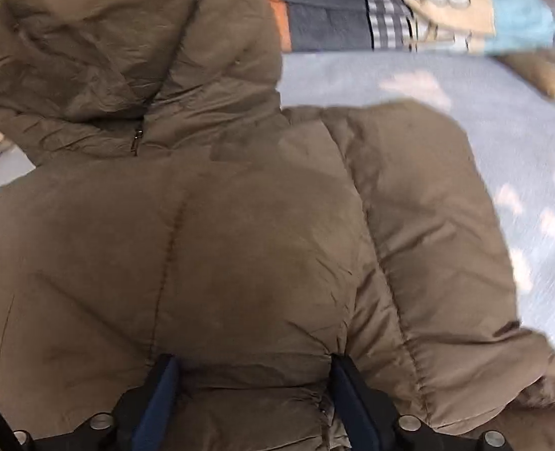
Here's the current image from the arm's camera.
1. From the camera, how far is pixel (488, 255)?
Around 0.117 metres.
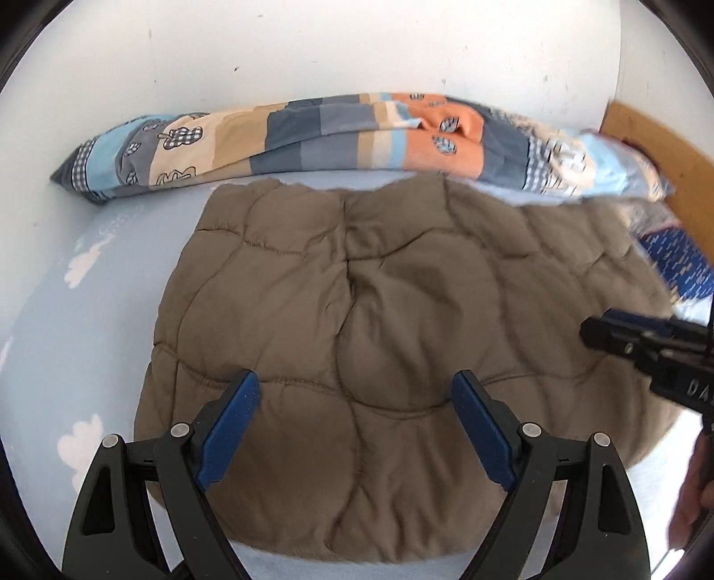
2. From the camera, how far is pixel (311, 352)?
Around 0.135 metres.
